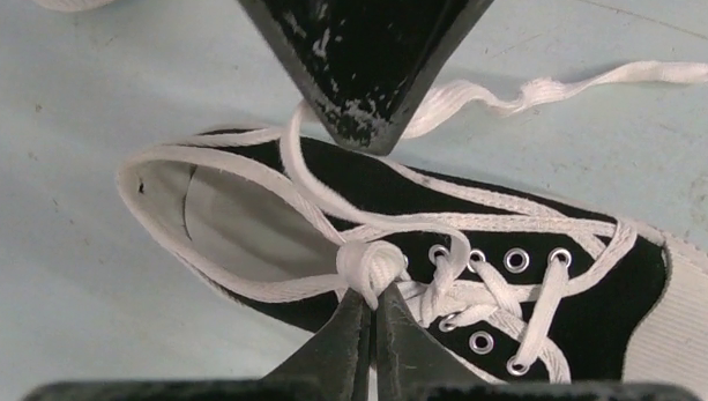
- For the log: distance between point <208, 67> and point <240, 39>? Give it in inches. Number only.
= 0.9
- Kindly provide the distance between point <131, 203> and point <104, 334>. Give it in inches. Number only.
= 5.5
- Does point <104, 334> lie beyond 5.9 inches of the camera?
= Yep
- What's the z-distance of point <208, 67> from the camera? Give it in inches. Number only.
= 10.7
